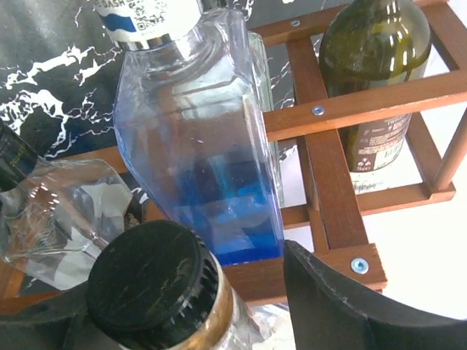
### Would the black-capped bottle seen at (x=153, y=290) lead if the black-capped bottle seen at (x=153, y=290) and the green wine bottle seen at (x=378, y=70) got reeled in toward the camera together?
yes

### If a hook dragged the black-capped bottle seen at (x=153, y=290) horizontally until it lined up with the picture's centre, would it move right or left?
right

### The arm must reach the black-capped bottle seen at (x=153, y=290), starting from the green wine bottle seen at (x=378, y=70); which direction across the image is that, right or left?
left

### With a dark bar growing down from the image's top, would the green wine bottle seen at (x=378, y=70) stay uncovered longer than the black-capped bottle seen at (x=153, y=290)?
no

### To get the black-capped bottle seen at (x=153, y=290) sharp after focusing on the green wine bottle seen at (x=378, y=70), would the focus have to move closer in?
yes

